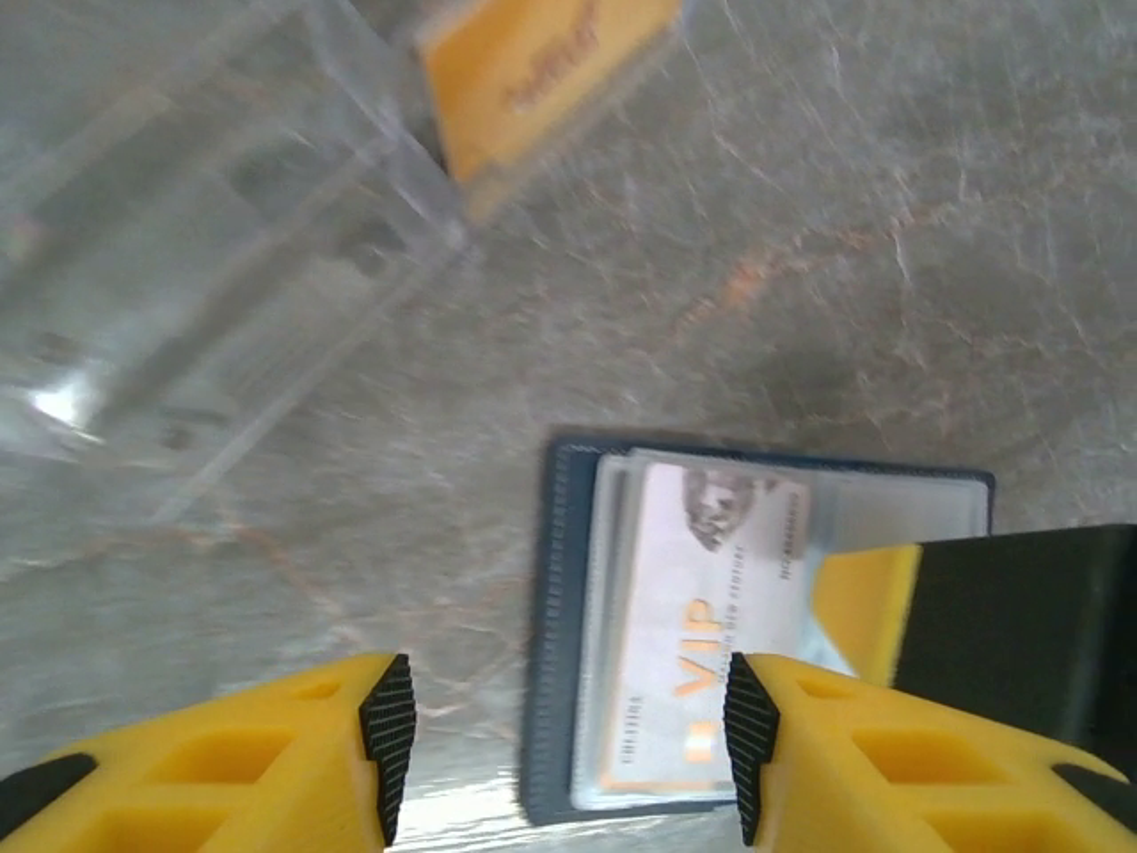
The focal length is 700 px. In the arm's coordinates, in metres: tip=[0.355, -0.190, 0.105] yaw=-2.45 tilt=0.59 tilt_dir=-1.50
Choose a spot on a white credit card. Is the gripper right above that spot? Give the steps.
White credit card: pixel (720, 585)
Spot straight below the gripper: (441, 571)
Offset right in the image ~ 0.076 m
Offset up in the image ~ -0.008 m
Image right, in the arm's axes = (cos(yaw), sin(yaw)) = (cos(-2.45), sin(-2.45)) = (-0.770, -0.638)
Image up, in the arm's axes = (-sin(yaw), cos(yaw)) = (0.638, -0.770)
Move = offset right * image right + offset up * image up = 0.076 * (-0.770, -0.638) + (-0.008) * (0.638, -0.770) = (-0.064, -0.042) m
New position = tip + move = (0.355, -0.190) + (-0.064, -0.042) = (0.291, -0.232) m
Length of the move = sqrt((-0.064)**2 + (-0.042)**2) = 0.077 m
Lined up (within 0.02 m)? 0.077 >= 0.02, so no
